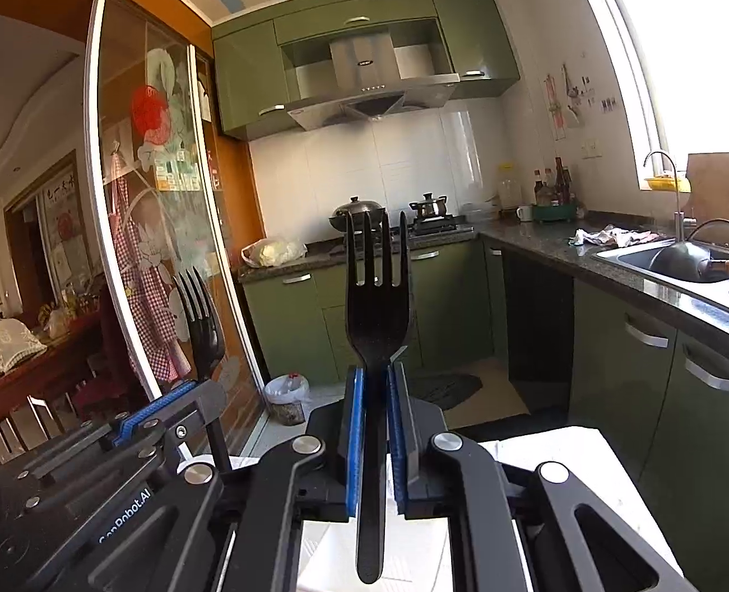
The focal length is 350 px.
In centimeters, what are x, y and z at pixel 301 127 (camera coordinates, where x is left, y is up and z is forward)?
(42.2, 111.7, 207.4)

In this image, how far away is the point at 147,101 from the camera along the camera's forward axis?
1069mm

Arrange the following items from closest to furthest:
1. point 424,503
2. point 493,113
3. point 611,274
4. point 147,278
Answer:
point 424,503 < point 611,274 < point 147,278 < point 493,113

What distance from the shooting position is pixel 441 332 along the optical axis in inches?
71.89

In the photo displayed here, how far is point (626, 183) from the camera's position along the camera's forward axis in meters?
1.084

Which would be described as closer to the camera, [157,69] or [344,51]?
[157,69]

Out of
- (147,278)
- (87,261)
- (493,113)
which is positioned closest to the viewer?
(147,278)

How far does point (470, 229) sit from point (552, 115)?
81.4 cm

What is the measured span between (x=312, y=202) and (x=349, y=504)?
2.262m

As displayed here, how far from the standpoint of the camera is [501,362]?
178.1cm

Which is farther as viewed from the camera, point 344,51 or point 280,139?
point 280,139

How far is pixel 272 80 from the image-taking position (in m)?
1.657

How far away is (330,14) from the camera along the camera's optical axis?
1514 mm

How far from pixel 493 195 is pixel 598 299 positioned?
1.637m

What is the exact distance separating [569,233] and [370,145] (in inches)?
55.58

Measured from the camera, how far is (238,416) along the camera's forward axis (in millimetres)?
1529

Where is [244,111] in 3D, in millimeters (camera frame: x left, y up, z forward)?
(701, 1066, 1712)

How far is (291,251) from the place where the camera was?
6.112 feet

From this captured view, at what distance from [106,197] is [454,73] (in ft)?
5.577

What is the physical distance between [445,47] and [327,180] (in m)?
1.132

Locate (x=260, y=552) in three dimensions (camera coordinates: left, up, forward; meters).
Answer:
(0.018, -0.044, 0.045)

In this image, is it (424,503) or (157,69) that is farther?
(157,69)

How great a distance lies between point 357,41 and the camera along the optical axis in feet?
5.348
